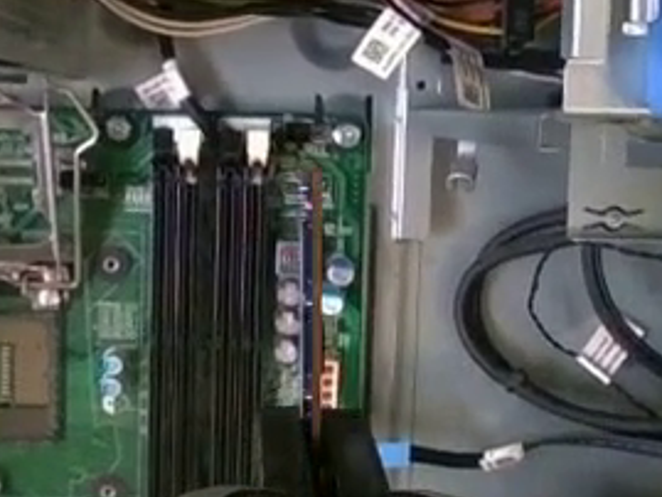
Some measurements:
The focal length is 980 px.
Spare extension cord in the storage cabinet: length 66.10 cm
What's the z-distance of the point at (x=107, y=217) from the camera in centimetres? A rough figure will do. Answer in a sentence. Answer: It's roughly 31 cm from the lens.
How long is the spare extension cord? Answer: The spare extension cord is 66.10 cm long.
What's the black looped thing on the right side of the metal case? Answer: It's a coiled bundle of black cable.
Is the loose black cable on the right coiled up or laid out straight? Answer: It's coiled up in loops.
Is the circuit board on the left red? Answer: No, the circuit board is green.
